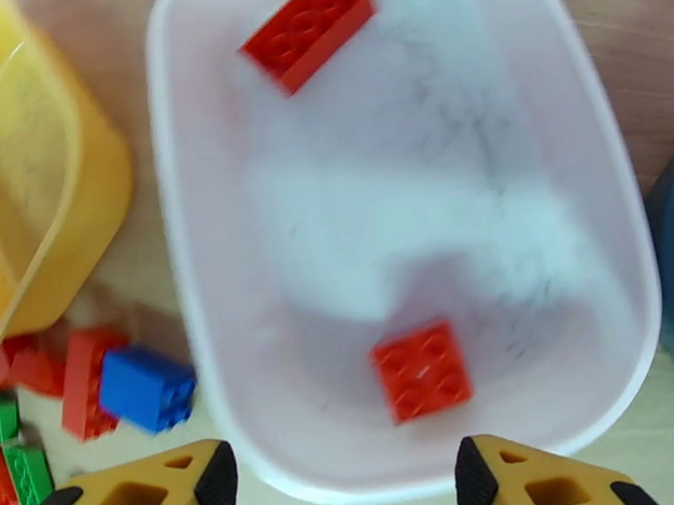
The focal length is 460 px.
Would moving the blue lego at <146, 390> rightward in the camera view bring it horizontally closer to the green sloped brick at <27, 462>?
A: yes B: no
B

To carry the blue lego at <146, 390> over to the green sloped brick at <27, 462>, should the arm head toward the right side of the frame?
A: yes B: no
B

